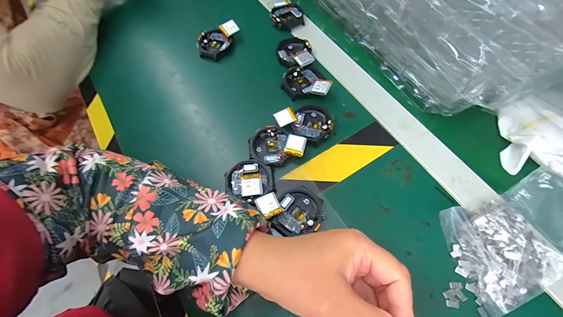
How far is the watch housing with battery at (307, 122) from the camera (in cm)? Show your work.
Edge pixels: (294, 112), (330, 133)
Actual size ≈ 5.1 cm
Size in the image = √((330 - 294)² + (133 - 112)²) = 42 px
Focal length ≈ 260 px
Depth = focal length × actual size / size in the image = 260 × 5.1 / 42 = 31.6 cm
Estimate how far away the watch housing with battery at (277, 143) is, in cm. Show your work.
Edge pixels: (249, 142), (306, 142)
Actual size ≈ 6.7 cm
Size in the image = 306 - 249 = 57 px
Depth = focal length × actual size / size in the image = 260 × 6.7 / 57 = 30.6 cm
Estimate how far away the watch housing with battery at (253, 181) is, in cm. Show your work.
Edge pixels: (224, 184), (274, 184)
Actual size ≈ 5.4 cm
Size in the image = 274 - 224 = 50 px
Depth = focal length × actual size / size in the image = 260 × 5.4 / 50 = 28.1 cm
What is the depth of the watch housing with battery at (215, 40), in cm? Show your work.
Edge pixels: (197, 48), (239, 30)
Actual size ≈ 6.7 cm
Size in the image = √((239 - 197)² + (48 - 30)²) = 46 px
Depth = focal length × actual size / size in the image = 260 × 6.7 / 46 = 37.9 cm
